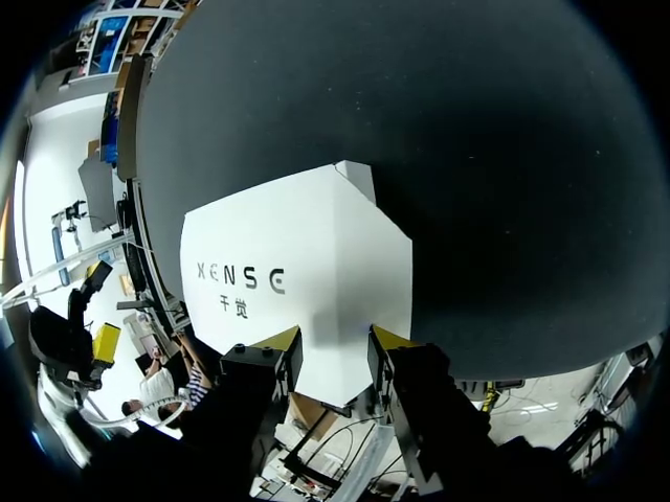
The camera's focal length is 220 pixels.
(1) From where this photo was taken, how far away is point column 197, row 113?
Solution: 21.5 cm
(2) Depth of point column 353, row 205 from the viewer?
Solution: 11.3 cm
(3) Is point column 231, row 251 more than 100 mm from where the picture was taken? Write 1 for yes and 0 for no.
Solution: 1
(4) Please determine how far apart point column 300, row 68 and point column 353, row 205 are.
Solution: 13.1 cm
